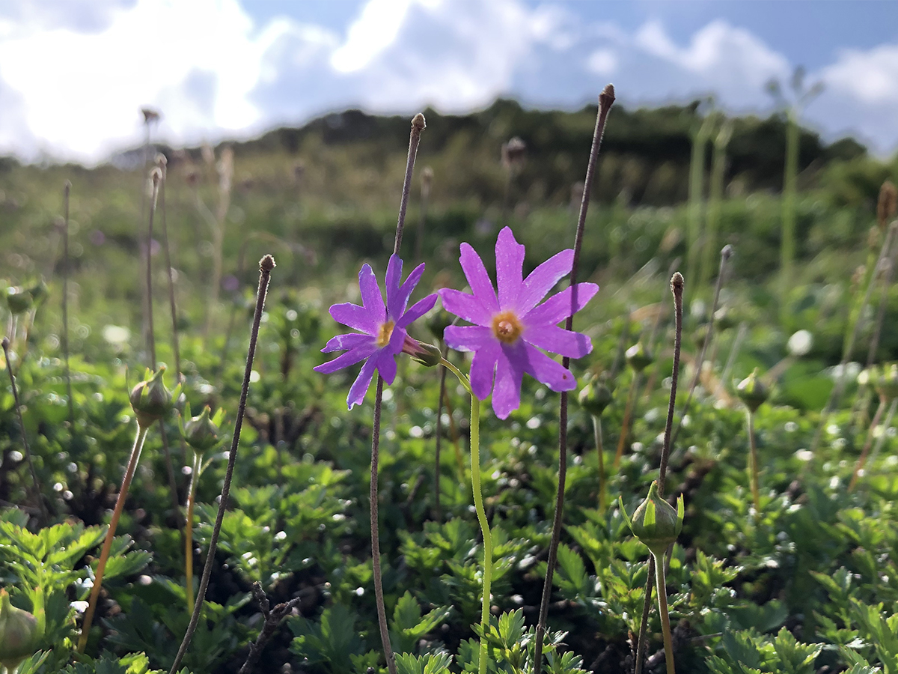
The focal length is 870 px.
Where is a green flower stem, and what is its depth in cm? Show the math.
Pixel: (111, 534)
Edges: (78, 651), (143, 426)
Span in pixels = √((143 - 78)² + (651 - 426)²) = 234 px
Physical span ≈ 3.1 cm
Distance from the camera = focal length × physical span / span in pixels = 870 × 3.1 / 234 = 11.5 cm
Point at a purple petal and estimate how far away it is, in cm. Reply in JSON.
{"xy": [508, 269], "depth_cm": 10.0}
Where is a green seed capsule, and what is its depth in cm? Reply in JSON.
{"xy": [655, 521], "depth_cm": 10.0}
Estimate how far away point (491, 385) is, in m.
0.10
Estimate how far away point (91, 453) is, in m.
0.17
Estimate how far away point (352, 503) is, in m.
0.16
